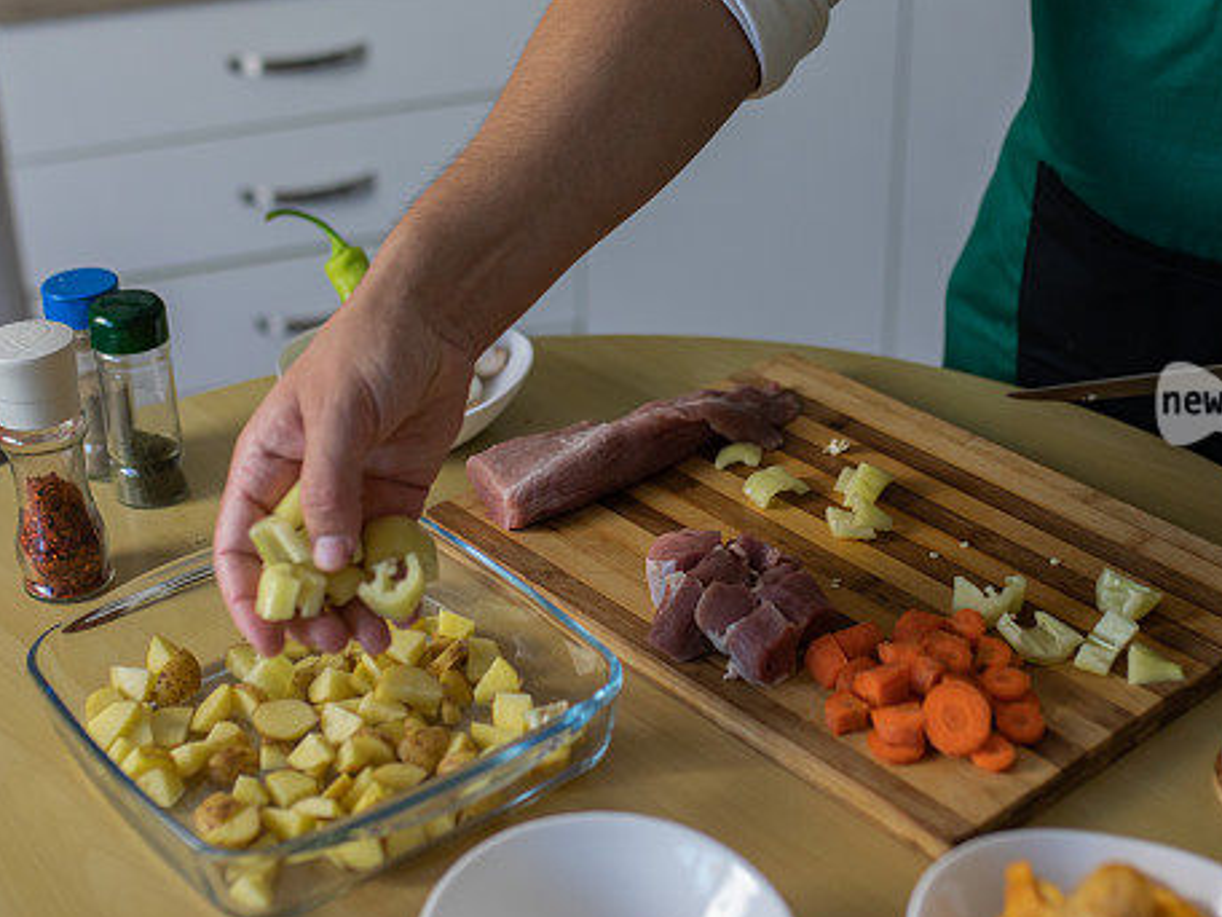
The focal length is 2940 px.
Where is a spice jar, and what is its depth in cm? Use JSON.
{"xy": [46, 459], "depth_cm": 150.5}
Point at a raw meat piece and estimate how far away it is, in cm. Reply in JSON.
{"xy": [617, 451], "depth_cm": 158.7}
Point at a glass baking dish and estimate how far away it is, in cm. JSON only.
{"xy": [392, 819], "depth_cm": 130.6}
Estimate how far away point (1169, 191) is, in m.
1.684
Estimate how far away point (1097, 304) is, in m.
1.732
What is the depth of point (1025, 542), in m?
1.553
